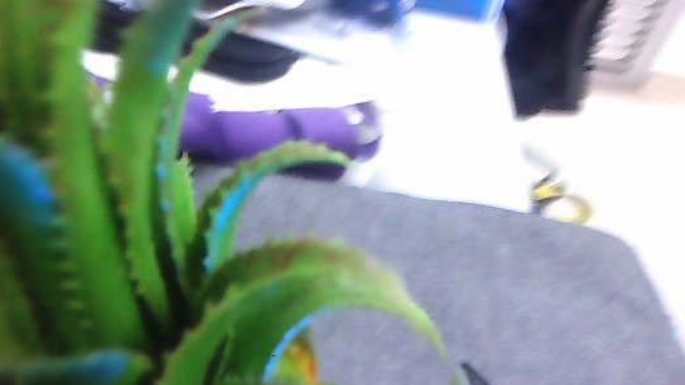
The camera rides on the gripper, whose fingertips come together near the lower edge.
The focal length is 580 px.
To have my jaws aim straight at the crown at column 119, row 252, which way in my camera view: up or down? up
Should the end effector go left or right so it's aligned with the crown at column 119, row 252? left
